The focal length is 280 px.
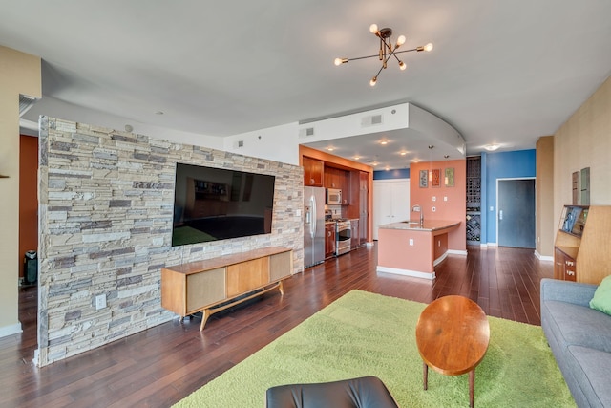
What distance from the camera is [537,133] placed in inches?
240

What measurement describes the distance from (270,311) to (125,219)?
1.94 m

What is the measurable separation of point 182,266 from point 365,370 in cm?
221

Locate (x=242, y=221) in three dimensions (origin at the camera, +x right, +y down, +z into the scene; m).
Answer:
(-0.92, 0.25, 4.02)

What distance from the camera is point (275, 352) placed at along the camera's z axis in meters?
2.50

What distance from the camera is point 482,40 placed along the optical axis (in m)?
2.66

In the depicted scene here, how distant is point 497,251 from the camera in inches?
297

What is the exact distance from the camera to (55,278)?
2406 mm

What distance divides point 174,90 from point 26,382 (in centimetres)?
351

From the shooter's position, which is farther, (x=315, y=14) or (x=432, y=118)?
(x=432, y=118)

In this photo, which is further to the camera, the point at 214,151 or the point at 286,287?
the point at 286,287

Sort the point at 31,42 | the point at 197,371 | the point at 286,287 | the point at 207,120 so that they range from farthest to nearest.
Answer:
the point at 207,120 → the point at 286,287 → the point at 31,42 → the point at 197,371

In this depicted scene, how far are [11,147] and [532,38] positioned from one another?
17.4 feet

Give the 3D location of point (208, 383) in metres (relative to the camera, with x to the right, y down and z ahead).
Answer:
(-0.72, 1.34, 2.07)

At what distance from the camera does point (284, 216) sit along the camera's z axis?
5043 millimetres

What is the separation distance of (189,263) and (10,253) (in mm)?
1755

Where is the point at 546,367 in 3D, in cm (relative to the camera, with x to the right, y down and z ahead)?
(195, 132, 225)

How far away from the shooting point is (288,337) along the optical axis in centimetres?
277

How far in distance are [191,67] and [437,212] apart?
6977 mm

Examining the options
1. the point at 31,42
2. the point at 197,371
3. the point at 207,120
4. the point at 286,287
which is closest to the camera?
the point at 197,371

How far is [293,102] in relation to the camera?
174 inches

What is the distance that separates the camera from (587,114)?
165 inches

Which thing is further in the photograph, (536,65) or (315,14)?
(536,65)
